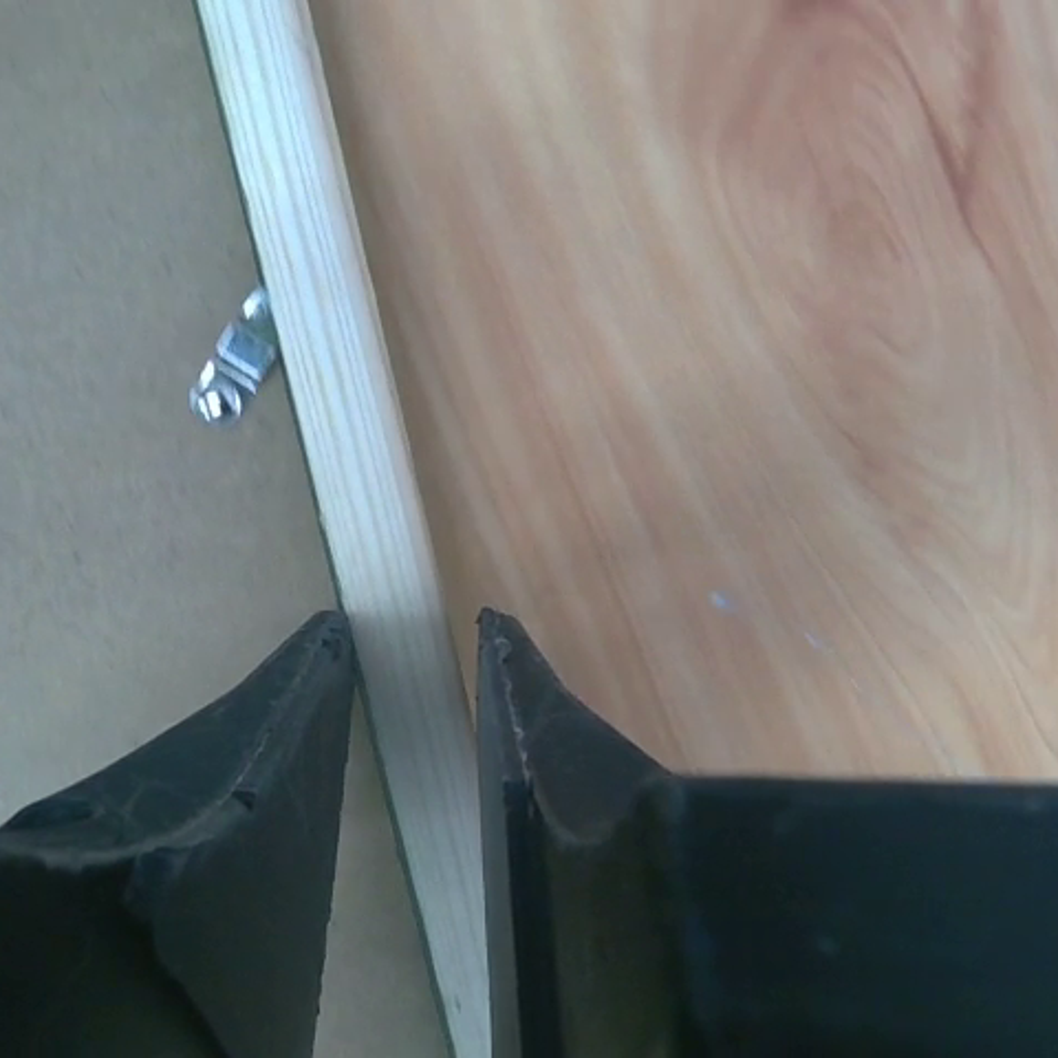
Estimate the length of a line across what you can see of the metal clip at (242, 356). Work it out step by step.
Real size ≈ 1.9 cm
Edges: (198, 417), (271, 318)
Apparent size = √((271 − 198)² + (417 − 318)²) = 123 px
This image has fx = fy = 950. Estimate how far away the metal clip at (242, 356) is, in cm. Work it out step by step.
Depth = focal length × real size / apparent size = 950 × 1.9 / 123 = 14.7 cm
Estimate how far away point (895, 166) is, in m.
0.156
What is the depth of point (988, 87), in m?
0.156
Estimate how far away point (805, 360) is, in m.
0.160
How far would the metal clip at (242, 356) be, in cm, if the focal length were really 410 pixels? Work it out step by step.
Depth = focal length × real size / apparent size = 410 × 1.9 / 123 = 6.3 cm
